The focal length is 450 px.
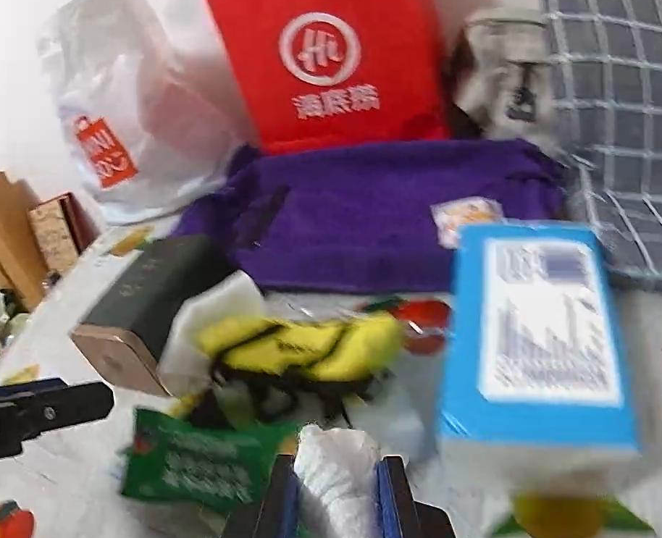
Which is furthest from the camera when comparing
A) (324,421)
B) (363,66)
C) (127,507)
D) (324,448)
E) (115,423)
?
(363,66)

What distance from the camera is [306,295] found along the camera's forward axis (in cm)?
35.6

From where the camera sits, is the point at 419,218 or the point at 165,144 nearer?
the point at 419,218

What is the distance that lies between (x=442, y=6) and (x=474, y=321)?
45.6 centimetres

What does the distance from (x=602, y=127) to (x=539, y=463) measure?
0.31 m

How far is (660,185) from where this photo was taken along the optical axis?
33.2 centimetres

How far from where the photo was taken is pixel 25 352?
42.3cm

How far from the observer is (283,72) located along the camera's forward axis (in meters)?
0.48

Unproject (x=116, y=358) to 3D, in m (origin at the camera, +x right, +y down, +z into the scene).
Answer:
(-0.159, 0.060, 0.297)

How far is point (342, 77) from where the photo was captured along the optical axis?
1.507 ft

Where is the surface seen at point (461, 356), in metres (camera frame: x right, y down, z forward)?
(0.060, 0.039, 0.197)

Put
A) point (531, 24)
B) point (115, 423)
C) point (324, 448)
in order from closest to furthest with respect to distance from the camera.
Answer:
point (324, 448) < point (115, 423) < point (531, 24)

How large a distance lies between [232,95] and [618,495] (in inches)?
26.25

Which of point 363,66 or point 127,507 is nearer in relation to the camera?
point 127,507

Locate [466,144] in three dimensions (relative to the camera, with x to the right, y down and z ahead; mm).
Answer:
(141, -137, 449)

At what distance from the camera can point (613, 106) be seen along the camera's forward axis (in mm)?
322

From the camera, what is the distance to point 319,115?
499mm

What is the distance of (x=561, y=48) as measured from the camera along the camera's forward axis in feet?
1.06

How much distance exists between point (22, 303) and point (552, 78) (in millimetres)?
1308

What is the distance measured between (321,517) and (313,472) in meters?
0.01

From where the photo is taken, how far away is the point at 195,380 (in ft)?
0.80

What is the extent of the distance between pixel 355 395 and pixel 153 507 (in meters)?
0.15

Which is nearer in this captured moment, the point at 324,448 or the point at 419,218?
the point at 324,448
